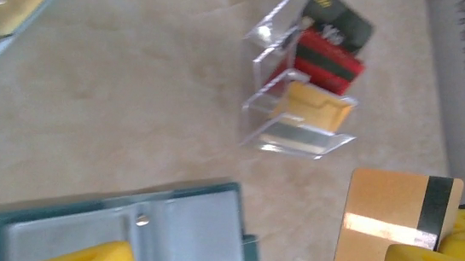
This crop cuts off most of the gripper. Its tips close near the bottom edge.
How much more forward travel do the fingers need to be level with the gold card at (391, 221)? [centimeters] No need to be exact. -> 4
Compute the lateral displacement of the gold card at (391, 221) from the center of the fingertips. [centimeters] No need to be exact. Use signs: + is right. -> +5
